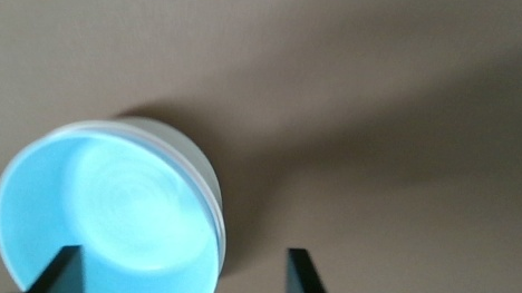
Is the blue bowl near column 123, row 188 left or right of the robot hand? left
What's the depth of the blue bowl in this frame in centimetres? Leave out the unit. 25.4
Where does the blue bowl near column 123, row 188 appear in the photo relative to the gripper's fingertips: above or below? above
